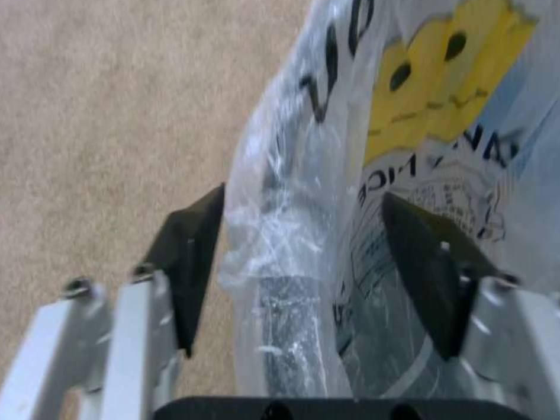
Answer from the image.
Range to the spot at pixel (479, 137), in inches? 7.6
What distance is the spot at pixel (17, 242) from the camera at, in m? 0.354
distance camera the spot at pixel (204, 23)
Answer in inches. 16.7
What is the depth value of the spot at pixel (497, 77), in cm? 16.8
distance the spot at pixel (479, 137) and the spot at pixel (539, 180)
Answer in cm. 4.0
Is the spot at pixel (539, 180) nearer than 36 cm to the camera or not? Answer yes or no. yes
